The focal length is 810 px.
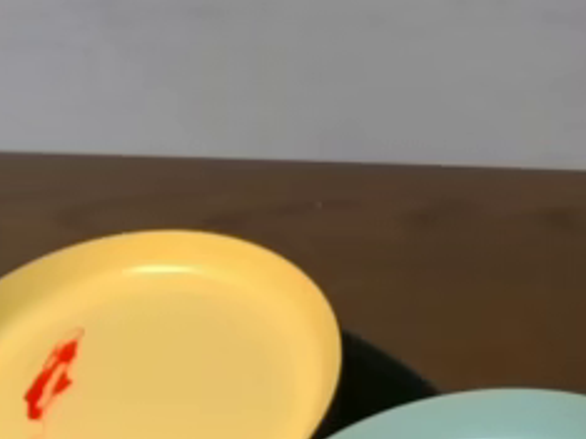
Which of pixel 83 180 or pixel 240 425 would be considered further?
pixel 83 180

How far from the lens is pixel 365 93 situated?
0.593 m

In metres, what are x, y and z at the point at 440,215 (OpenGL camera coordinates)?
(0.099, 0.002, -0.538)

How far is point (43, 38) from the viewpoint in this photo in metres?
0.614

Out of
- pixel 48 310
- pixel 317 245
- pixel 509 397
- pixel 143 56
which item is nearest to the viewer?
pixel 509 397

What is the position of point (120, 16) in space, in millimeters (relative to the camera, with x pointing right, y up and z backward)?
(-121, 144, -596)

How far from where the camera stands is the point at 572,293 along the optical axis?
1.469ft

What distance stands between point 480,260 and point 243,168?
0.210 m

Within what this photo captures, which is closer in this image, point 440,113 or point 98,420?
point 98,420

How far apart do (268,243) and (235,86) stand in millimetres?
150

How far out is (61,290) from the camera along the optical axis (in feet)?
1.362

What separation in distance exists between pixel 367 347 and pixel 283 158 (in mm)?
259

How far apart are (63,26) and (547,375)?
1.387 ft

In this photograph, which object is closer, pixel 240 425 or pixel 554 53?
pixel 240 425

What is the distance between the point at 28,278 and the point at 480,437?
23.4 centimetres

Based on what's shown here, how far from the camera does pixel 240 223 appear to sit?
537 millimetres

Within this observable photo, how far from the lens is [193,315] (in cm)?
40.6

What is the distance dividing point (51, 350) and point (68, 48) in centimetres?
29.7

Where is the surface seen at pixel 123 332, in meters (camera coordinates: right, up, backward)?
(-0.082, -0.056, -0.398)

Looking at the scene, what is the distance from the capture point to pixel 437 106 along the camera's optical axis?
588 mm

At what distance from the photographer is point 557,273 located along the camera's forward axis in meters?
0.468

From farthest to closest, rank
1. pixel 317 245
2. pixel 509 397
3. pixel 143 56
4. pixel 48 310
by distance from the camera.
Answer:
pixel 143 56 → pixel 317 245 → pixel 48 310 → pixel 509 397

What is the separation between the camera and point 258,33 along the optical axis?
58.5 cm
